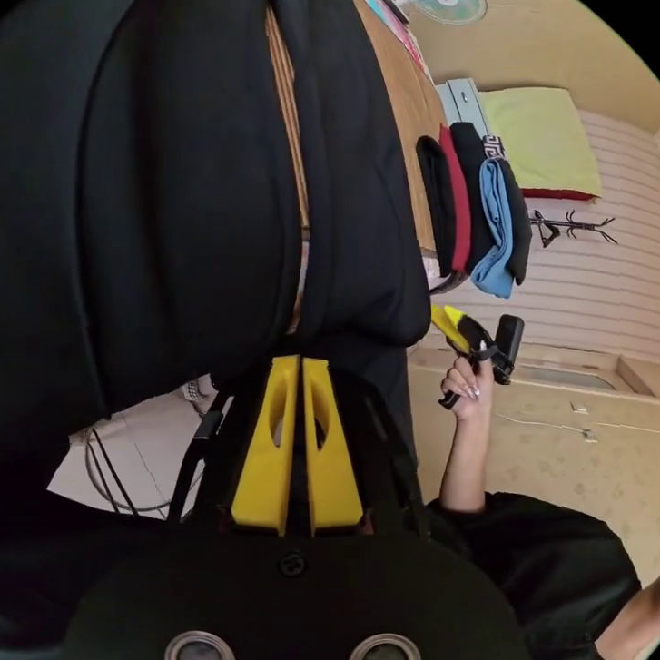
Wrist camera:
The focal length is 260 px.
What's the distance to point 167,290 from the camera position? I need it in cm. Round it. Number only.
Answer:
11
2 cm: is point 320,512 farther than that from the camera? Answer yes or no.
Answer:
Yes
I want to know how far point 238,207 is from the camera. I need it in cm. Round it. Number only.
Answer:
12
